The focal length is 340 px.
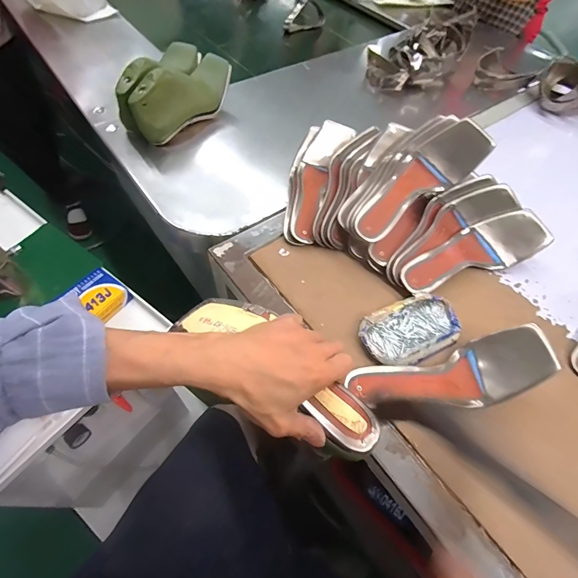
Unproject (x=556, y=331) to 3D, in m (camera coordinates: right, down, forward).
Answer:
(0.370, 0.059, 0.466)

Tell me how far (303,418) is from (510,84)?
95.1 centimetres

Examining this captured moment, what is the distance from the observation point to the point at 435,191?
19.91 inches

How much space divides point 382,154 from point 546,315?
0.345 m

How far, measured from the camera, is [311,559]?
0.787 meters

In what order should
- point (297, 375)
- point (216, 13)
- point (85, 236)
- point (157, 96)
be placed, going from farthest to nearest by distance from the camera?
point (85, 236), point (216, 13), point (157, 96), point (297, 375)

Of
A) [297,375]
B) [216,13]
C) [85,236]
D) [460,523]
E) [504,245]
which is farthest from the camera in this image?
[85,236]

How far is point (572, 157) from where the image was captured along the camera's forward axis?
35.60 inches

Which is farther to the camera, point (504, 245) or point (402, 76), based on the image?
point (402, 76)

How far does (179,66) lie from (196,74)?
1.64 inches

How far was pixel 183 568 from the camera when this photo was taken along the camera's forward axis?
16.84 inches

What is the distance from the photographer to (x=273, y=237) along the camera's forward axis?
0.527 m

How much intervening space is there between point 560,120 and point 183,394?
1.183m

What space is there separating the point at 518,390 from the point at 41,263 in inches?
30.82

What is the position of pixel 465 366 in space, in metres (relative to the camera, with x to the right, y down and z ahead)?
(0.218, 0.096, 0.415)

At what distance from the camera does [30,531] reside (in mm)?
707

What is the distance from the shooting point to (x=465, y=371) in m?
0.410

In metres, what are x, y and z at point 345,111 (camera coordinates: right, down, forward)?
(0.178, -0.558, 1.061)

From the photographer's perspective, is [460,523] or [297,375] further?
[460,523]

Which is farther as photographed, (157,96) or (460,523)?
(157,96)

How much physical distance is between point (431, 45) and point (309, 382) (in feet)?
2.934

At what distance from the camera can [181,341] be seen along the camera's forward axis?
0.264 meters

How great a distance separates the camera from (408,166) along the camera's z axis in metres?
0.505
